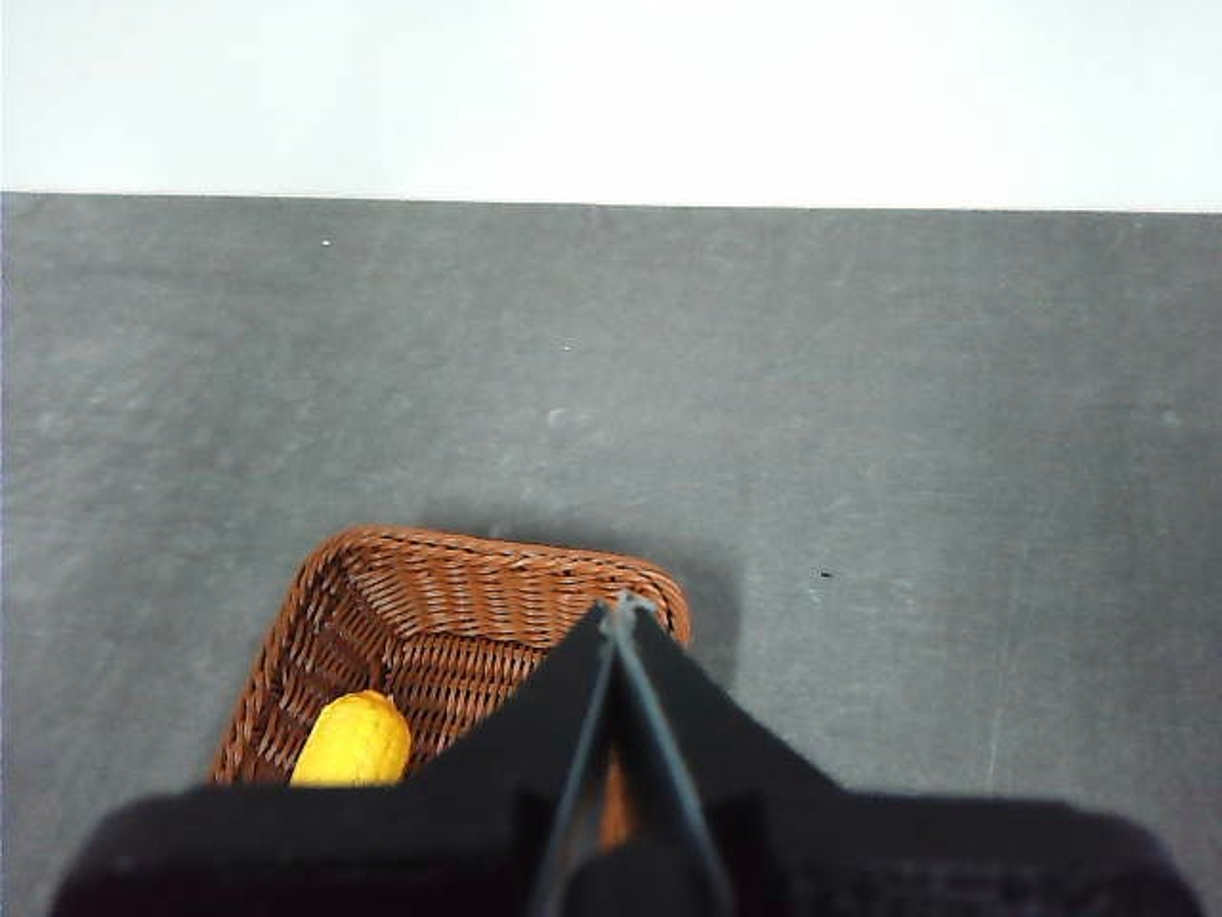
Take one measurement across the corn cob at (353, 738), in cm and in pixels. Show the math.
Physical span ≈ 4.5 cm
Endpoints: (308, 738), (411, 738)
Span in the image = 411 - 308 = 103 px
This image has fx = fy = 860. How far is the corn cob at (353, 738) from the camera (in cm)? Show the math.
Depth = focal length · physical span / span in the image = 860 · 4.5 / 103 = 37.6 cm
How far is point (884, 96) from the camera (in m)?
0.53
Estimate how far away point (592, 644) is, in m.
0.11
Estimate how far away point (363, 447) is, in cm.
53.6
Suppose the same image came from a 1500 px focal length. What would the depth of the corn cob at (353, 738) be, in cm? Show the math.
Depth = focal length · physical span / span in the image = 1500 · 4.5 / 103 = 65.5 cm
